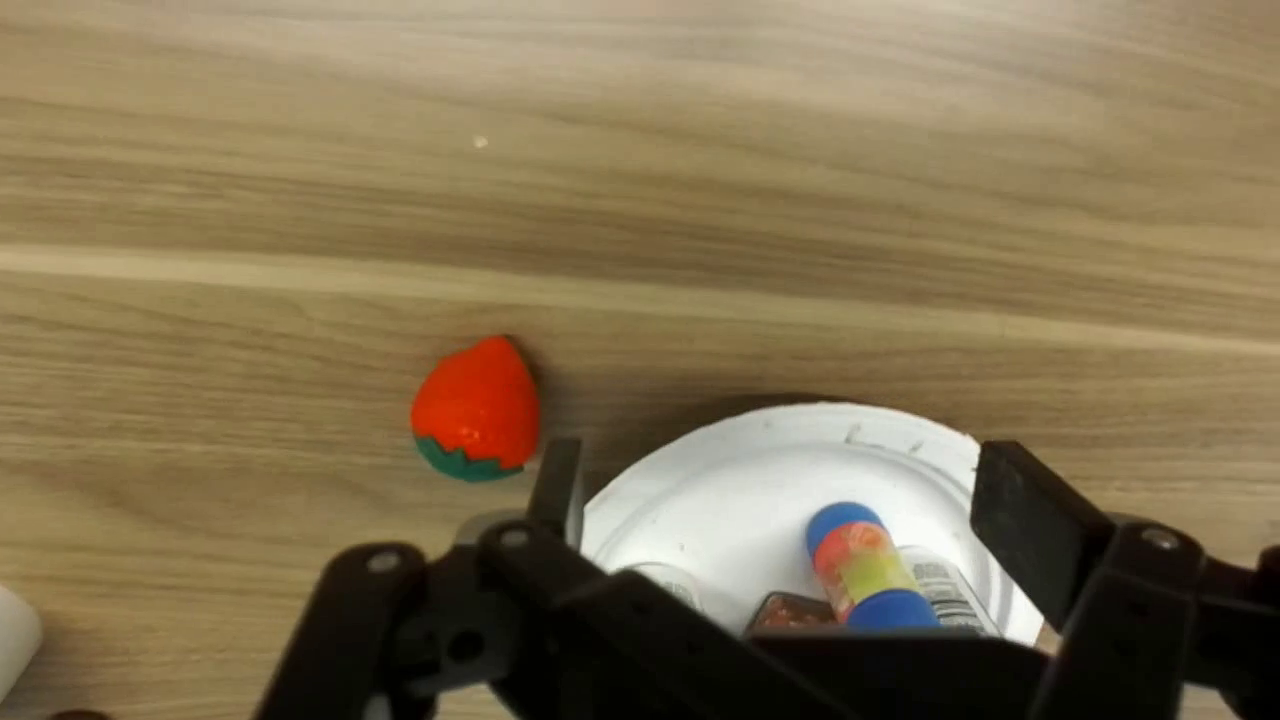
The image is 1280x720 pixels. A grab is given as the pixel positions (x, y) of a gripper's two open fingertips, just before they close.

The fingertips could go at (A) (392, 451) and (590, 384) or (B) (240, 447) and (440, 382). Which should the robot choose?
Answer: A

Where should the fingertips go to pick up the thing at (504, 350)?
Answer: [[390, 372], [567, 424]]

